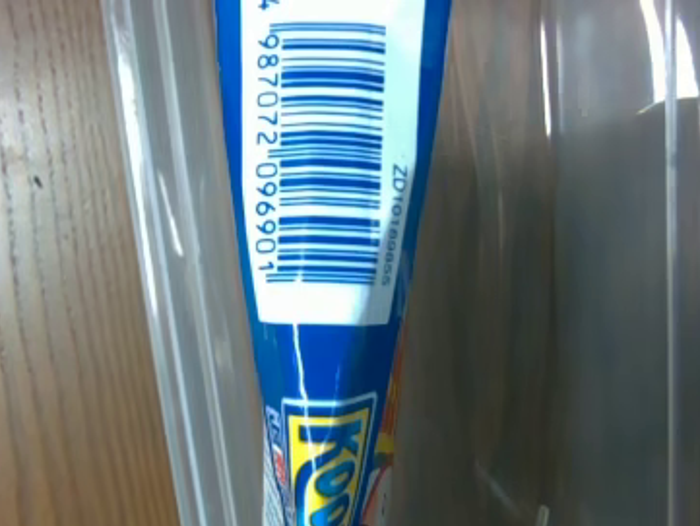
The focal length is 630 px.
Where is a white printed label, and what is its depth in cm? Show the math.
Pixel: (330, 51)
Opposite edges: (243, 163), (413, 163)
Size in pixels = 413 - 243 = 170 px
Actual size ~ 1.9 cm
Depth = focal length * actual size / size in pixels = 630 * 1.9 / 170 = 7.0 cm
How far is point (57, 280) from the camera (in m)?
0.22
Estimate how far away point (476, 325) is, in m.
0.23
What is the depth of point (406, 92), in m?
0.07
